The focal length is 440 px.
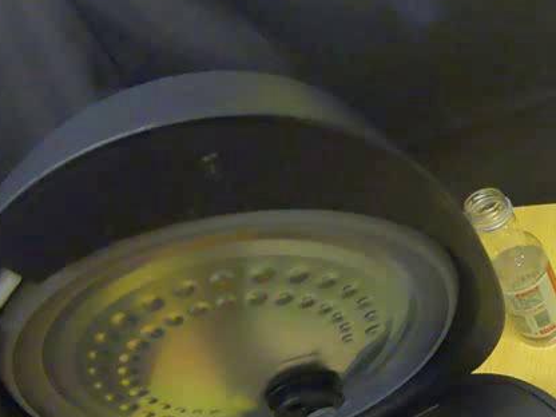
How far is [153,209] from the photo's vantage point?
10.0 centimetres

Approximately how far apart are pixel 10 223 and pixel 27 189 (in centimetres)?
1.2

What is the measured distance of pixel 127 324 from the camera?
14.1 cm

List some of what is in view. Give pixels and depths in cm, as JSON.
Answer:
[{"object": "small bottle", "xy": [521, 282], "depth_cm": 32.7}]

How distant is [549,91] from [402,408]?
17.22 inches

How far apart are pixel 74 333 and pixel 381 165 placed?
11.9 centimetres

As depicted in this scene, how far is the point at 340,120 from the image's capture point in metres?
0.104

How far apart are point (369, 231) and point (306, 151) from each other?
0.047 metres

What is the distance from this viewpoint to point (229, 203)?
105 mm

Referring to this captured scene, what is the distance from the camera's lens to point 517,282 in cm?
32.9

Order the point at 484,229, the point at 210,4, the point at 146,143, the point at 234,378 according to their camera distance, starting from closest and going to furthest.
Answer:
the point at 146,143
the point at 234,378
the point at 484,229
the point at 210,4

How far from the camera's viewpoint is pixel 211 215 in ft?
0.346

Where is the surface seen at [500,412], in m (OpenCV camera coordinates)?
(0.129, 0.135, 0.200)

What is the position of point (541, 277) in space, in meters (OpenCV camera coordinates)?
(0.231, 0.063, 0.321)

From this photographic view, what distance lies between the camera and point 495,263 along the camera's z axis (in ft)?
1.114

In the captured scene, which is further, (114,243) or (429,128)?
(429,128)

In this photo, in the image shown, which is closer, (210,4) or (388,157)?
(388,157)

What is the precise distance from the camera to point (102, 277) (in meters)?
0.120
